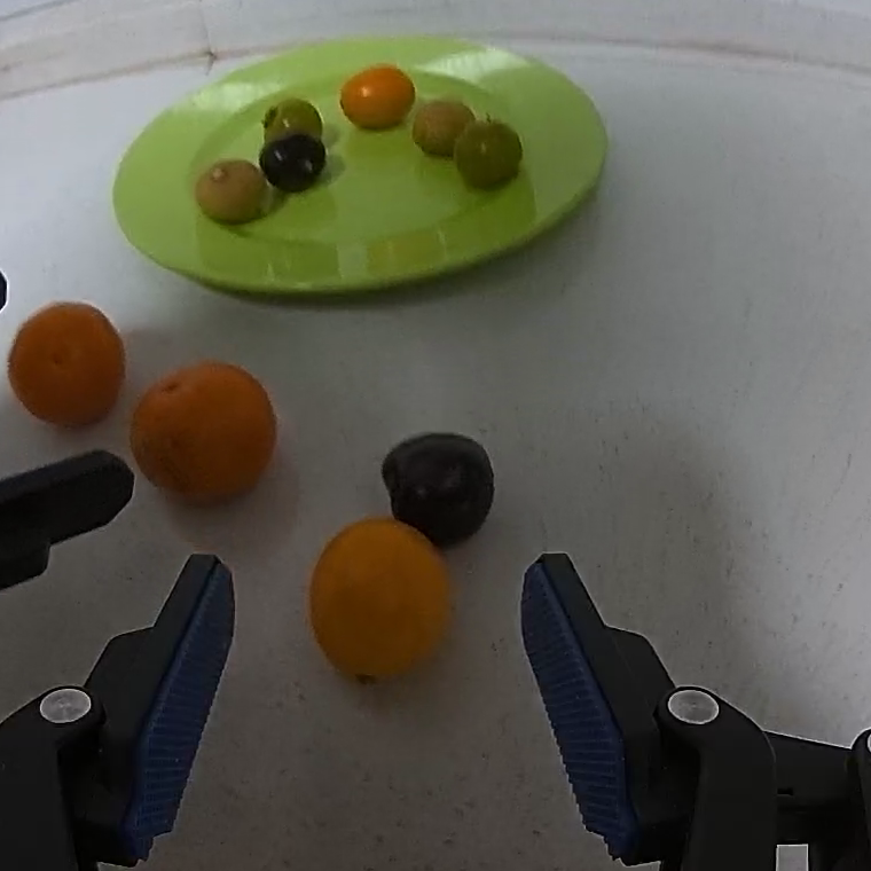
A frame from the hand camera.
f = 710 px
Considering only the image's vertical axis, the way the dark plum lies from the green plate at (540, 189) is down.
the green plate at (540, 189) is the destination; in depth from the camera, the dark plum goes farther
